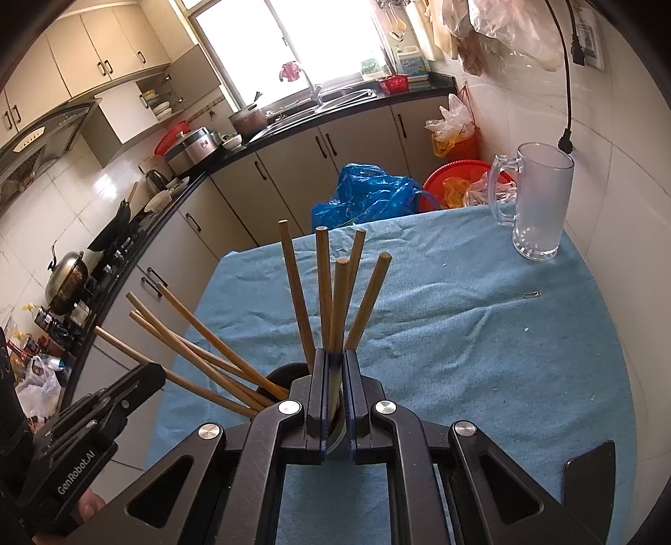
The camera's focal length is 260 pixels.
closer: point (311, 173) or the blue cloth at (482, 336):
The blue cloth at (482, 336).
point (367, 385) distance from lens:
95 millimeters.
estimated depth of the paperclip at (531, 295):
256 millimeters.
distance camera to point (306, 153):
1198 millimeters.
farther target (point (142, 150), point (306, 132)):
Point (142, 150).
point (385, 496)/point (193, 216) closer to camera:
Point (385, 496).
